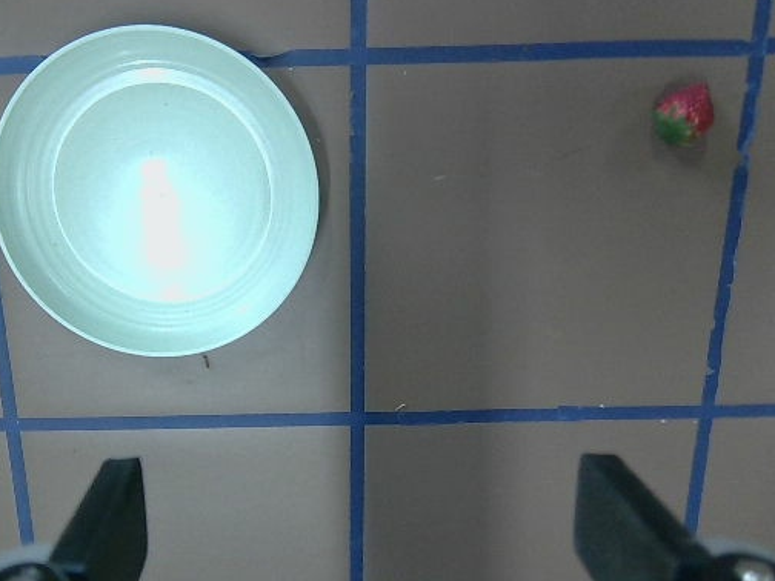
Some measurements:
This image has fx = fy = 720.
> How far left or right, up or down, and forward or back must the fingertips move to reach the plate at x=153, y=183?
Left by 11 cm, up by 5 cm, forward by 30 cm.
